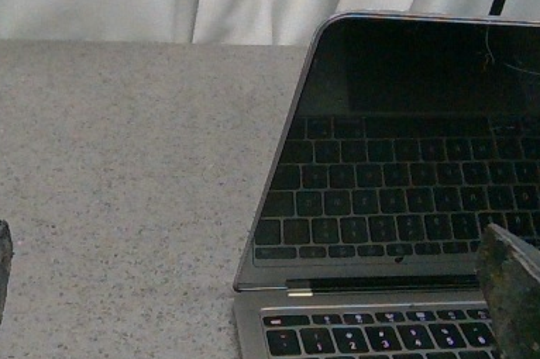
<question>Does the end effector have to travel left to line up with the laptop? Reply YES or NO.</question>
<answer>NO</answer>
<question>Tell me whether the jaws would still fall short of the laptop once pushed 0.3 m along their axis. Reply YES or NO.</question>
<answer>NO</answer>
